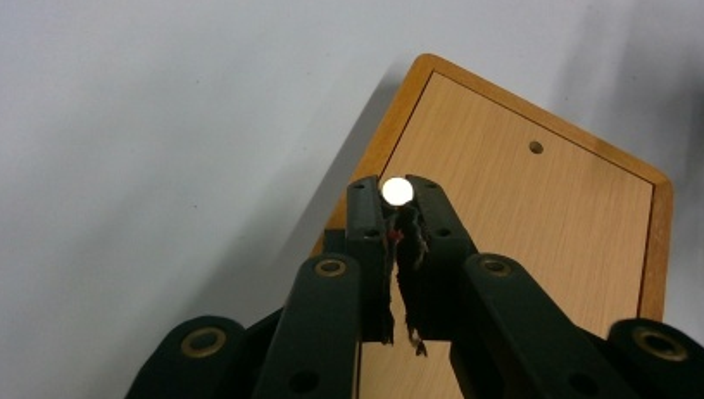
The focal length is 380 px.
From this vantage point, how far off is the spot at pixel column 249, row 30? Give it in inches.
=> 6.3in
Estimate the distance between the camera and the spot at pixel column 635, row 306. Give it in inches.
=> 5.5in
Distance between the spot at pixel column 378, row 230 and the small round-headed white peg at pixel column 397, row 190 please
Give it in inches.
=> 0.7in
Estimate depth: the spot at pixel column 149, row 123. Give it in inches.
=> 5.4in
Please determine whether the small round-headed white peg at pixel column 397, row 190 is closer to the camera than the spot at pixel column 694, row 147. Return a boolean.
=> true
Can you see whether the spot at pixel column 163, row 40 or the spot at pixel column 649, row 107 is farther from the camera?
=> the spot at pixel column 649, row 107
